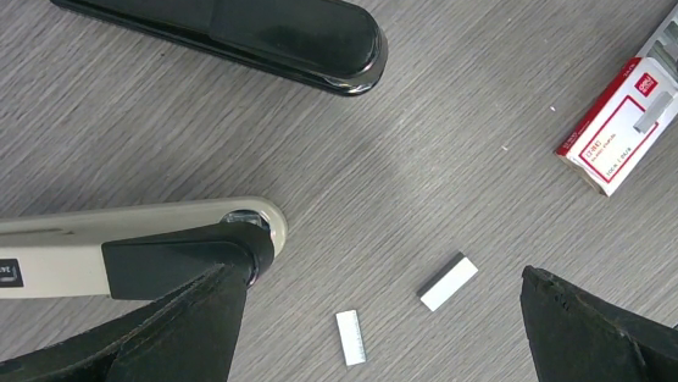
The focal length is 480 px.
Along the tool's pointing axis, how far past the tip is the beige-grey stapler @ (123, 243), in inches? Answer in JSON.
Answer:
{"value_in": 1.4}
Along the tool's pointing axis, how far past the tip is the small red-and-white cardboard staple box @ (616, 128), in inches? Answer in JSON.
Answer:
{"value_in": 4.8}
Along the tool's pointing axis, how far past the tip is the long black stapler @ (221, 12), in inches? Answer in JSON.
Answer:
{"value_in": 3.5}
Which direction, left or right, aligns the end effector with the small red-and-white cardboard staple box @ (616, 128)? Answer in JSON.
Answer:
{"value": "right"}
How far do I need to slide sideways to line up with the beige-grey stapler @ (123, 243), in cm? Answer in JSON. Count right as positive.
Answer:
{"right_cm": -10.6}
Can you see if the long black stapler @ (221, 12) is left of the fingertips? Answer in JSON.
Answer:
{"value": true}
